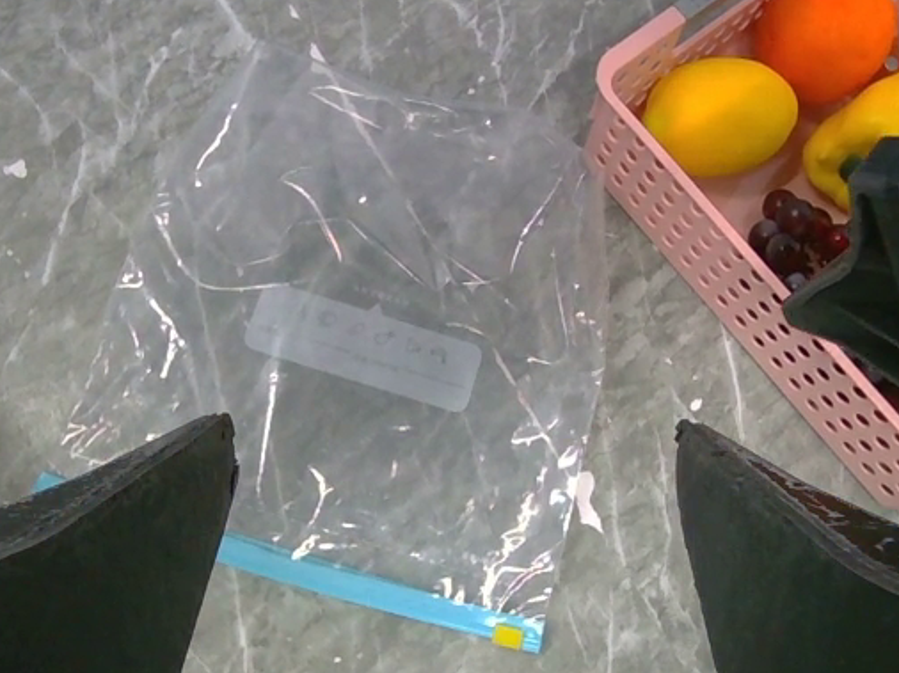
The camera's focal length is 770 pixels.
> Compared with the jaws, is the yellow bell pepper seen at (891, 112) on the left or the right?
right
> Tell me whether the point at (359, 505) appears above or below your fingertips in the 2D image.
below
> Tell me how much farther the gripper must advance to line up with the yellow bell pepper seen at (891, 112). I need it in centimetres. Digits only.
27.5
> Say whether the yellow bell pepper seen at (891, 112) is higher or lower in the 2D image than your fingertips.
higher
